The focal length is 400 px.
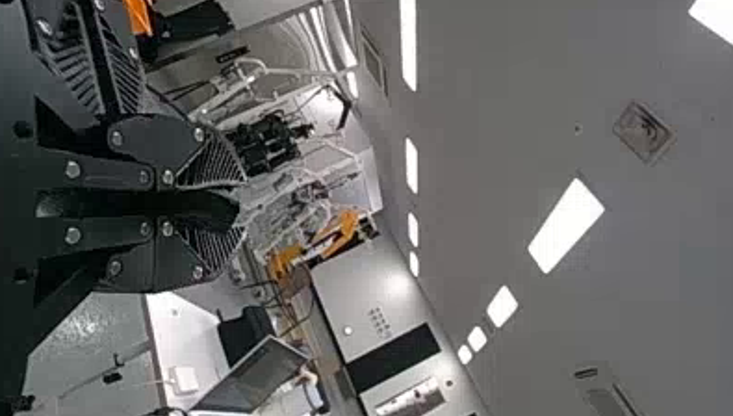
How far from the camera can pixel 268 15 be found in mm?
4867

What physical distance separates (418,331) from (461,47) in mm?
6603

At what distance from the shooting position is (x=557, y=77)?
232.1cm

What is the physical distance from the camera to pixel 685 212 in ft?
6.249

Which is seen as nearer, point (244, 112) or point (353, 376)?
point (244, 112)

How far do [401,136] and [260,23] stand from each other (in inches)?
94.47

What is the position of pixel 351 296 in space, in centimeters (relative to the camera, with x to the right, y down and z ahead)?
(-30.9, 184.5, 848.1)

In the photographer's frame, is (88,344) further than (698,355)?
No

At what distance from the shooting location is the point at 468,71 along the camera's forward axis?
328.5cm

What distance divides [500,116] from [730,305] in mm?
1846

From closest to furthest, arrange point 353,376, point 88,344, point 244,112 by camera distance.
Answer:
point 88,344
point 244,112
point 353,376

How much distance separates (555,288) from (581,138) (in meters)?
1.659

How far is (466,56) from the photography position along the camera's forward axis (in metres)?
3.206

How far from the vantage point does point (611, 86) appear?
198.2 cm

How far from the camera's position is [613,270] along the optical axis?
2.639 m

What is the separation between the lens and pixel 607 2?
5.900 ft

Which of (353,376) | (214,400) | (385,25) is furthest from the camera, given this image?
(353,376)

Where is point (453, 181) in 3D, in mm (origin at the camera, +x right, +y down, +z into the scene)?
(1029, -318, 4741)

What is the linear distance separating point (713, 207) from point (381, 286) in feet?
23.404

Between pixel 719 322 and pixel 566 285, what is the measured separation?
4.302ft

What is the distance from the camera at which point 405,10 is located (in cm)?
386.4

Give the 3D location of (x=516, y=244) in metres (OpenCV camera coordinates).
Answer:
(1.448, 0.349, 3.859)

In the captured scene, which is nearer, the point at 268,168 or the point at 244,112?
the point at 268,168
